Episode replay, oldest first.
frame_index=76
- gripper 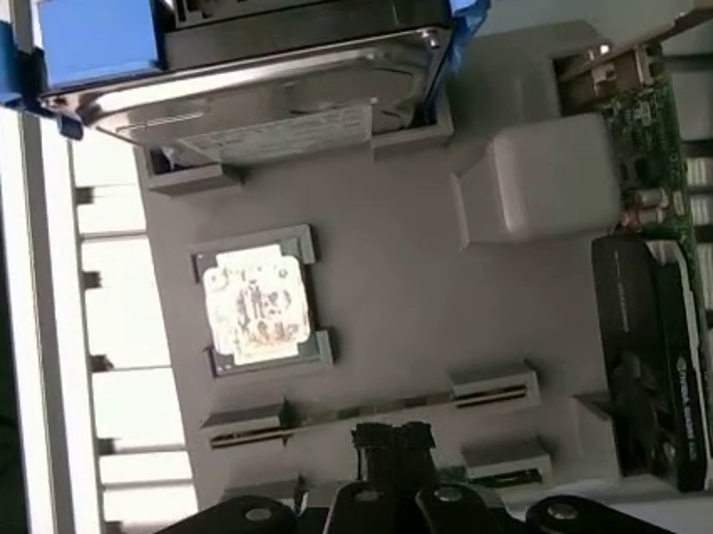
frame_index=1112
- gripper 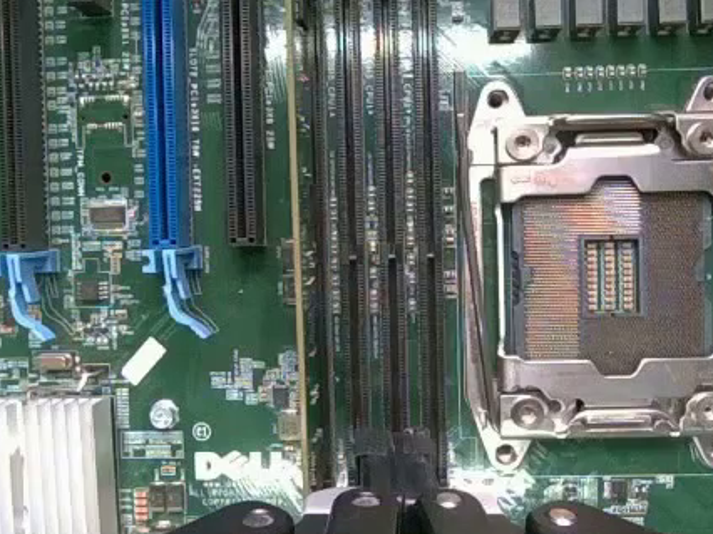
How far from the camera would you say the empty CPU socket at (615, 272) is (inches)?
6.8 in
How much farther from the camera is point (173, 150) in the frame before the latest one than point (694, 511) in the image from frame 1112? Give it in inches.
1.8 in
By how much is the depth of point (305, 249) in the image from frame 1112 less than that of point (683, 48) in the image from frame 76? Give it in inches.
4.8 in
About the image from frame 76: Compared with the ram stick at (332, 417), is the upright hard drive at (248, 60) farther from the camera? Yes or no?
no
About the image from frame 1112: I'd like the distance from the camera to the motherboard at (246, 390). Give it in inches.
7.1 in
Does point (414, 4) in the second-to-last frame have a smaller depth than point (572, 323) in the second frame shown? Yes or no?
yes
